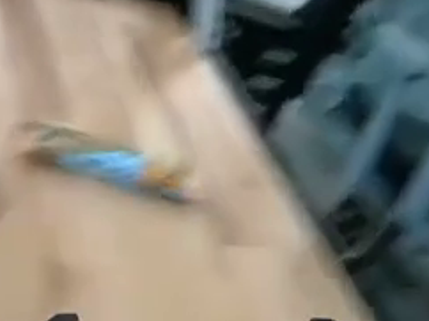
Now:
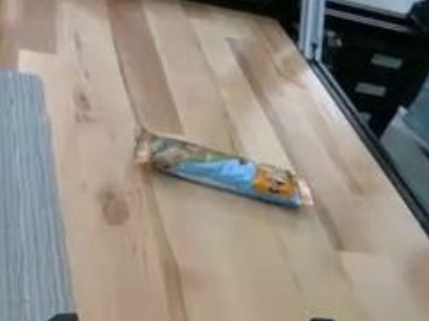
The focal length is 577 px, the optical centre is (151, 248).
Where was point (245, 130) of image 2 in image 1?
[136, 120]
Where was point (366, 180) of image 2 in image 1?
[255, 175]
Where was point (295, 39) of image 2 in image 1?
[191, 28]
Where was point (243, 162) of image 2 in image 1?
[132, 154]
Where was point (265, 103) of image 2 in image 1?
[158, 93]
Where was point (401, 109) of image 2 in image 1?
[296, 101]
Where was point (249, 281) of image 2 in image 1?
[134, 278]
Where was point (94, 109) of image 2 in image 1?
out of view
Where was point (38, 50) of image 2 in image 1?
out of view
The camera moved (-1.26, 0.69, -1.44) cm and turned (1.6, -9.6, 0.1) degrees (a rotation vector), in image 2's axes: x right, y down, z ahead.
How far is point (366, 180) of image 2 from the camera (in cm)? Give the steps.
In image 1: (255, 175)
Lens distortion: small
With the camera's turn undone = (255, 175) rotated by (-1.6, 9.6, -0.1) degrees = (358, 188)
Shift in x = 358 − 366 = -8 px, too small to triangulate
Estimated depth ≈ 47.9 cm
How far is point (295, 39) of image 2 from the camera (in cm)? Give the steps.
In image 1: (191, 28)
Lens distortion: small
With the camera's turn undone = (191, 28) rotated by (-1.6, 9.6, -0.1) degrees = (289, 41)
Shift in x = 289 − 295 = -6 px, too small to triangulate
Estimated depth ≈ 67.6 cm
